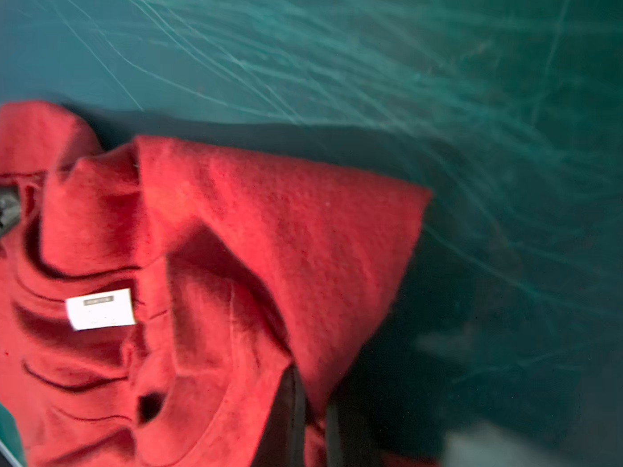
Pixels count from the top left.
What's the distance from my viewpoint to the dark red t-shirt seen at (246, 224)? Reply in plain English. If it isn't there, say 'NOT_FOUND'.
Maybe 88 mm.
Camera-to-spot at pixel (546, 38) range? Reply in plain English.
71 mm from the camera.
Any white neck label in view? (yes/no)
Yes.
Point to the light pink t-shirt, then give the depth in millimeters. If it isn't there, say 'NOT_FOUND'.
NOT_FOUND
